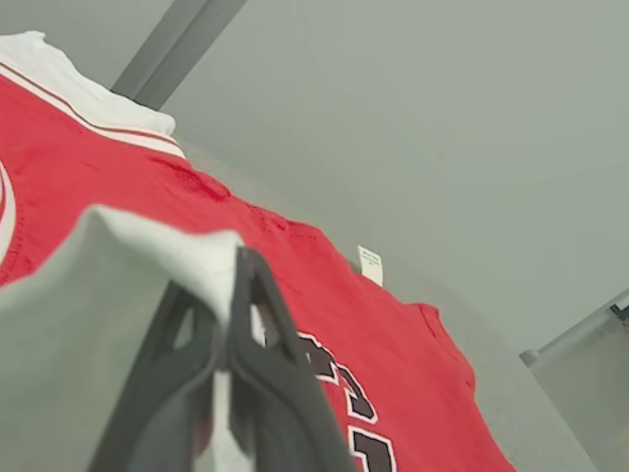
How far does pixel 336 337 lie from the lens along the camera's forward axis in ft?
1.18

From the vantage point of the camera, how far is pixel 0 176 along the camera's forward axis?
237 millimetres

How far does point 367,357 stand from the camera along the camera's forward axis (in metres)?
0.37

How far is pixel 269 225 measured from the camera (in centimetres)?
40.2

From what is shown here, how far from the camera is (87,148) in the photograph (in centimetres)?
31.4

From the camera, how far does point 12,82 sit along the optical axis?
0.30 metres
